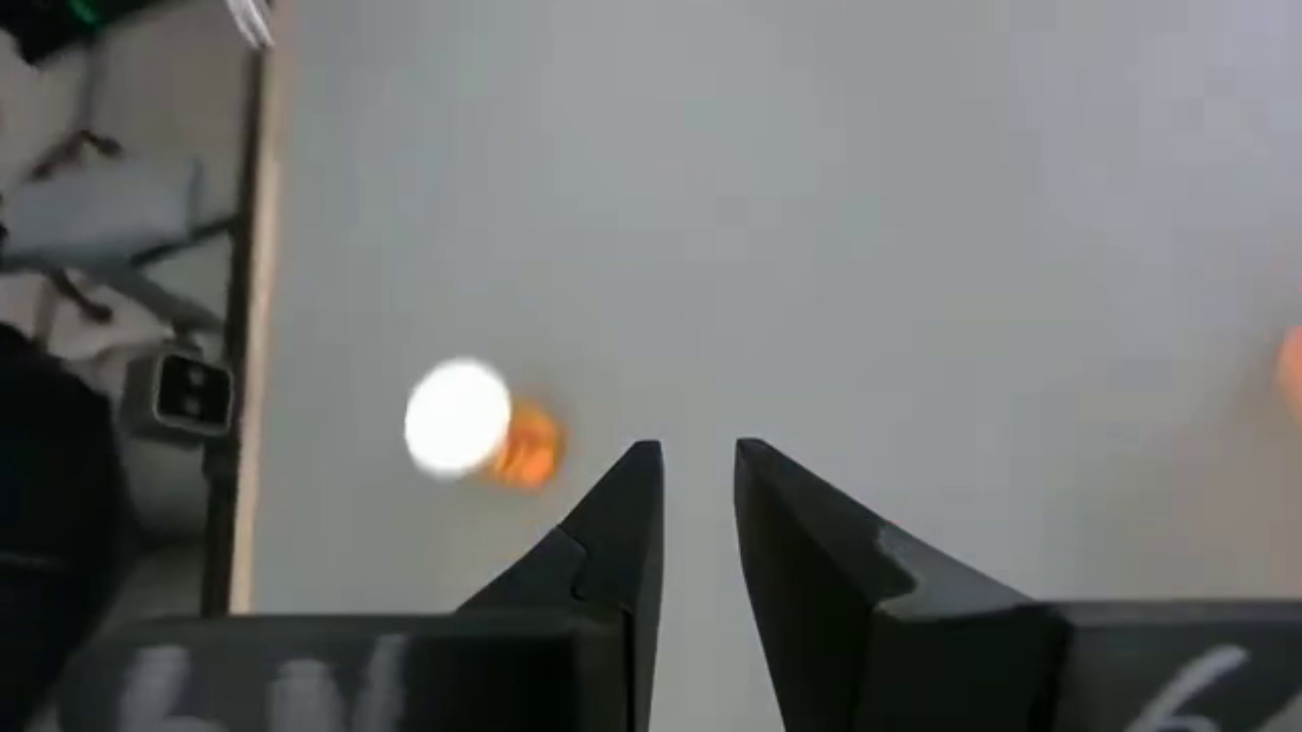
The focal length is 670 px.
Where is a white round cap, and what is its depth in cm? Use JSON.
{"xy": [458, 405], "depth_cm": 28.8}
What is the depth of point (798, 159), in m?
0.348
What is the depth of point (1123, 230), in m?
0.283
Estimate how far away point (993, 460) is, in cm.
27.2
